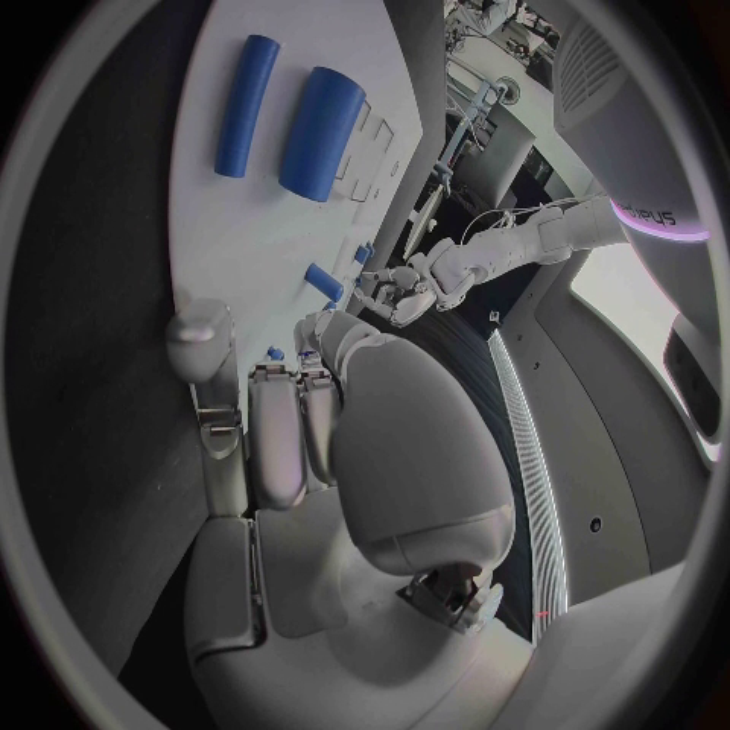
Of the surface at (x=440, y=169) and the surface at (x=478, y=377), which is a longer way from the camera? surface at (x=478, y=377)
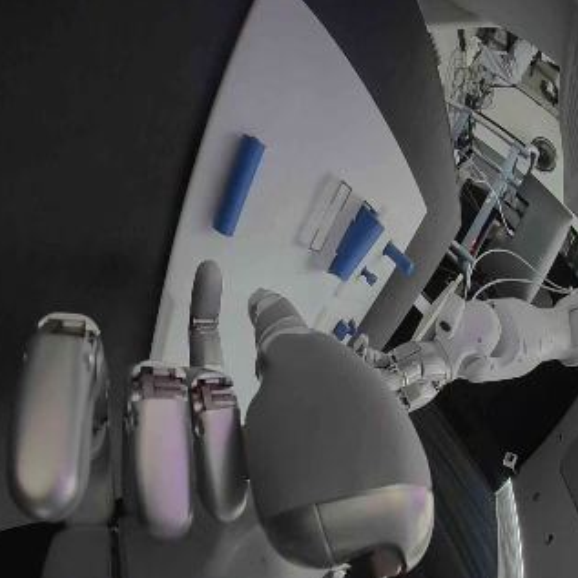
Of the surface at (x=387, y=225) and the surface at (x=462, y=427), which is a longer way from the camera? surface at (x=462, y=427)
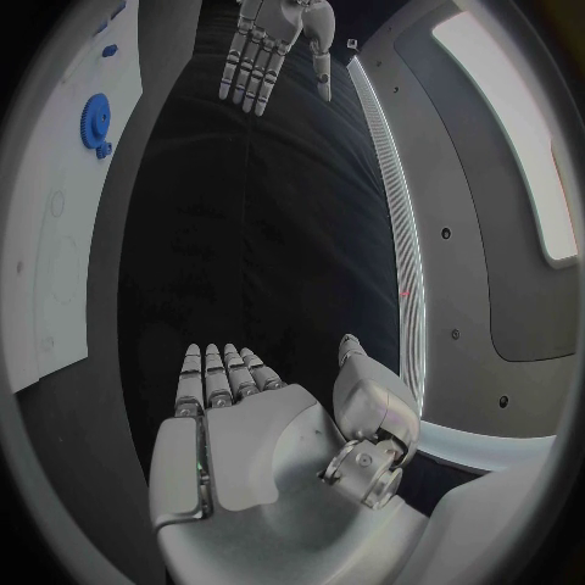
Of the surface at (x=379, y=141) and the surface at (x=340, y=190), which is a longer way from the camera? surface at (x=379, y=141)
